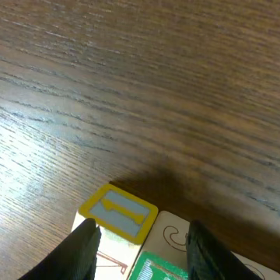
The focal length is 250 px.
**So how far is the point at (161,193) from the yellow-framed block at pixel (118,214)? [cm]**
Approx. 2.4 cm

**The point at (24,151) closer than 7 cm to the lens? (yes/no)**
No

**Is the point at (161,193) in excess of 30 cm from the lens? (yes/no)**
No

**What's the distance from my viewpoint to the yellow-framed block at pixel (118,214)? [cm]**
Approx. 10.8 cm

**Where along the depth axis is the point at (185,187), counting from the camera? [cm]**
Approx. 11.6 cm

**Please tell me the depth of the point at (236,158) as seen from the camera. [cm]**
Approx. 10.5 cm

